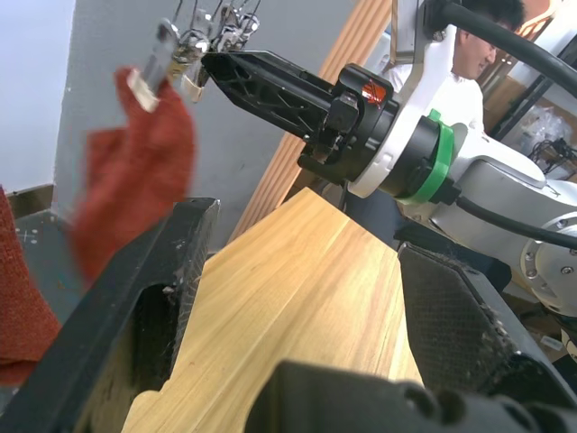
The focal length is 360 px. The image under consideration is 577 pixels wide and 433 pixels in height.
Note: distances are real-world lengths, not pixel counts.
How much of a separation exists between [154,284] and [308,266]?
1.296ft

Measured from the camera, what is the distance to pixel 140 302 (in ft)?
0.198

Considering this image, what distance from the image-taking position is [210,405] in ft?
0.934

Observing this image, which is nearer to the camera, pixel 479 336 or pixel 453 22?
pixel 479 336

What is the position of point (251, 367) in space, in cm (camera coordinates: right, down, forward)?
(-3.2, 13.6, 32.0)

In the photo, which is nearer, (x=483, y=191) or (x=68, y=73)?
(x=483, y=191)

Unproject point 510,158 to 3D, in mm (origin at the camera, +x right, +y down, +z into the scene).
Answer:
(115, -30, 180)

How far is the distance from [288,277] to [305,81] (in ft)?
0.985

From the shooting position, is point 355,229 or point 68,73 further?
point 68,73

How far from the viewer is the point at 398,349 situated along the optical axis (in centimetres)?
39.3

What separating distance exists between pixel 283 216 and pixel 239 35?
39.3cm

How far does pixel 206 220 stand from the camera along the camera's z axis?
0.268 feet

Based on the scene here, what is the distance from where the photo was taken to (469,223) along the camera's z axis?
19.2 cm

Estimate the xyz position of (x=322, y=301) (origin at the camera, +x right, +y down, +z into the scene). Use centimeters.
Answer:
(3.9, 9.7, 40.6)

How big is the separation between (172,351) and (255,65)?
4.73 inches

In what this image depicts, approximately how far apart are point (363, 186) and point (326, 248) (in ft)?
1.061

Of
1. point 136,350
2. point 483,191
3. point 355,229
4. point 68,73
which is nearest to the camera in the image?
point 136,350

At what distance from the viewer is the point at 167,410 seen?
0.898 feet

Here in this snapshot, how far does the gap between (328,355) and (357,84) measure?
0.902 ft

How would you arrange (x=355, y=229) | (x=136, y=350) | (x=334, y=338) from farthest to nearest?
(x=355, y=229) > (x=334, y=338) > (x=136, y=350)

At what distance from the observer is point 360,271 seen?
469 millimetres

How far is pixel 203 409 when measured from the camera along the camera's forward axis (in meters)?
0.281

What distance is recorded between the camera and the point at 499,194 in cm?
18.0
